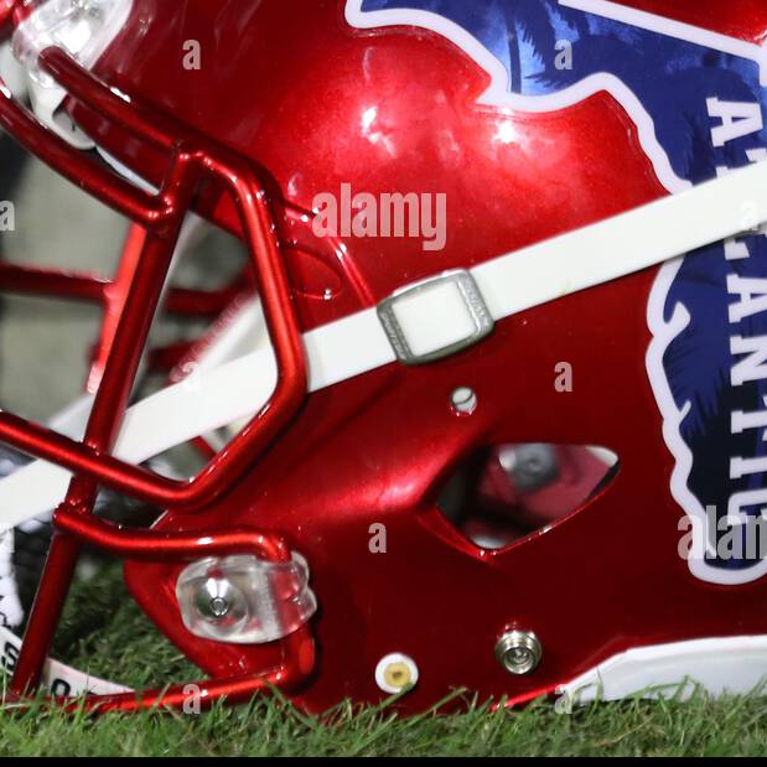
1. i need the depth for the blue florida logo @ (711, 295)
~70.4cm
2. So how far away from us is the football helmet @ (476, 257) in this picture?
~70.2cm
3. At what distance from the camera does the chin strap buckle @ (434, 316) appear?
~70.1cm
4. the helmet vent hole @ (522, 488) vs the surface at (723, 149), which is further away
the helmet vent hole @ (522, 488)
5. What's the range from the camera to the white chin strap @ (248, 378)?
~72.7cm
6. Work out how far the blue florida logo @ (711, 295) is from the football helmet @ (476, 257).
~6.5cm
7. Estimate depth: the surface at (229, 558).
~72.5cm
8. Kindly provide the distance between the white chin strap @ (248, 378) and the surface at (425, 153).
~8.4cm
